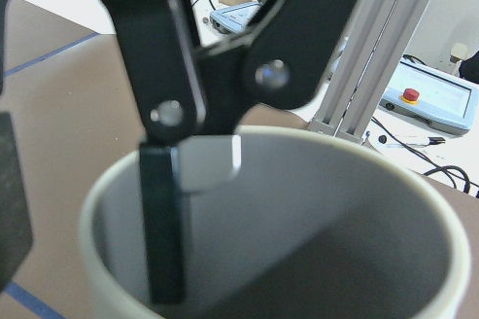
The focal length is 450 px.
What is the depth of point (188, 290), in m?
0.15
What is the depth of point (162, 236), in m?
0.10
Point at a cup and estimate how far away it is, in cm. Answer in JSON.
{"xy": [325, 244], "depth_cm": 14.0}
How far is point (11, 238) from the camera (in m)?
0.11
